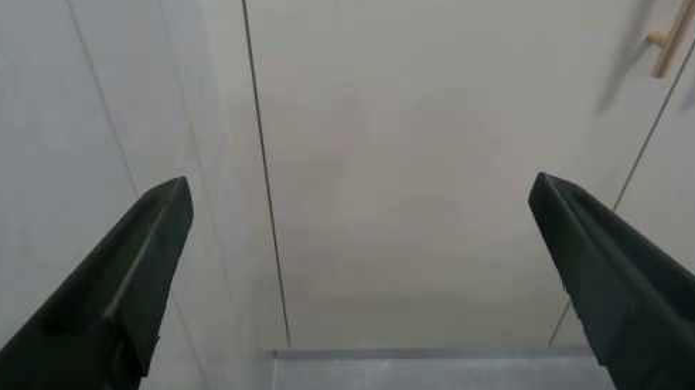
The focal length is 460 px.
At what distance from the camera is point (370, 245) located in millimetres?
554

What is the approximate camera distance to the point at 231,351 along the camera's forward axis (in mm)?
473

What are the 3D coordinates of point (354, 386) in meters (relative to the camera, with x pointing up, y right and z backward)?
(-0.319, 0.011, -0.755)

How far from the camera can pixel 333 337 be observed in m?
0.677

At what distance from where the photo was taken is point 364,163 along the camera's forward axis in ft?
1.545

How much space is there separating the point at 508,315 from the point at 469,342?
3.14 inches

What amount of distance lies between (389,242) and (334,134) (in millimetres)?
168

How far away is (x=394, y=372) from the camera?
0.779 m

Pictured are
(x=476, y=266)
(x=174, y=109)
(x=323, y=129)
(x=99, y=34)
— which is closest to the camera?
(x=99, y=34)

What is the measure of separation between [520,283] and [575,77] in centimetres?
29.8

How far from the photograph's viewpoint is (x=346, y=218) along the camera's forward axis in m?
0.520

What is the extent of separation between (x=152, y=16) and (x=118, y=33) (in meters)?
0.048

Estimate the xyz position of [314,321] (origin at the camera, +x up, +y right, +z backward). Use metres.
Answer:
(-0.181, -0.048, -0.652)

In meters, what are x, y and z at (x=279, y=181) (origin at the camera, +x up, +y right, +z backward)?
(0.014, -0.071, -0.476)

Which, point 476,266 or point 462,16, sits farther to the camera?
point 476,266

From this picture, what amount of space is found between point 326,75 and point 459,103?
0.128 m

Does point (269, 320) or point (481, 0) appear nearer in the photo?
point (481, 0)

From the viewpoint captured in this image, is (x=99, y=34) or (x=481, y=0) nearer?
(x=99, y=34)

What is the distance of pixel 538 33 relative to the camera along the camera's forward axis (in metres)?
0.400

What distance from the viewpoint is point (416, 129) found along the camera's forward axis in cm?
45.1

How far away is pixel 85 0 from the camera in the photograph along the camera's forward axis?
0.625 ft

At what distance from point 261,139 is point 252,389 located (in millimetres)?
343

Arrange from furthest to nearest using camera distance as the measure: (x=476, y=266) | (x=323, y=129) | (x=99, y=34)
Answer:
(x=476, y=266), (x=323, y=129), (x=99, y=34)
